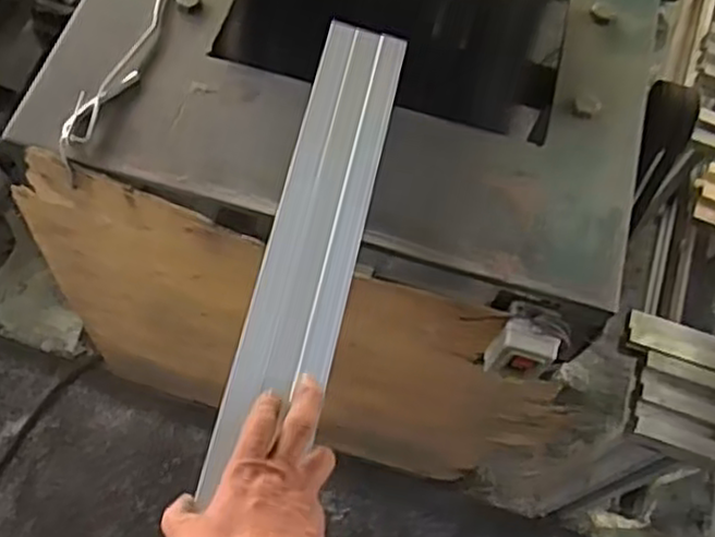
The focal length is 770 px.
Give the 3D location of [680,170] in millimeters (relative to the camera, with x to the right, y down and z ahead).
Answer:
(578, -175, 1412)

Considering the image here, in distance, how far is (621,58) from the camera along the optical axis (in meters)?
0.876

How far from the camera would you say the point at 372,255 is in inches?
59.01

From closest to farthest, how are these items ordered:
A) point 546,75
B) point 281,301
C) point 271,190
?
point 281,301 → point 271,190 → point 546,75

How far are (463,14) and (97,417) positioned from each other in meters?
1.038

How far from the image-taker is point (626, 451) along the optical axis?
3.816 feet

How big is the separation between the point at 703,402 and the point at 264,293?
1.916ft

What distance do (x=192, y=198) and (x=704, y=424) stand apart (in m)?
0.649

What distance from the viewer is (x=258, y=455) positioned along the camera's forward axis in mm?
562

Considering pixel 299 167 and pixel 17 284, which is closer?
pixel 299 167

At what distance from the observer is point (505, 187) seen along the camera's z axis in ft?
2.598

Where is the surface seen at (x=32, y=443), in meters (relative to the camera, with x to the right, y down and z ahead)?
(-0.606, 0.326, 1.411)

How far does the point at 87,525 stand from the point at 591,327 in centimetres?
100.9

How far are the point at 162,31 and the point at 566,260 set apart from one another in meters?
0.486

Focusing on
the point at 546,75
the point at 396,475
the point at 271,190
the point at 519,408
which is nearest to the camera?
the point at 271,190

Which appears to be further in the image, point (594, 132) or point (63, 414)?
point (63, 414)

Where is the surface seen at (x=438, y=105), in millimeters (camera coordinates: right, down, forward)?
(86, -173, 823)

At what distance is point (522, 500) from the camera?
57.80 inches

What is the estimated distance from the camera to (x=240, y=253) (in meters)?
0.770

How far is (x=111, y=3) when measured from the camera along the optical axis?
826mm

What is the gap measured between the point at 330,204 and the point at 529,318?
22.2 cm

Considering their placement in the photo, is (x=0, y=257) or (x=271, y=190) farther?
(x=0, y=257)

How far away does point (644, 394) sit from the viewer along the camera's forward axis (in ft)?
3.036
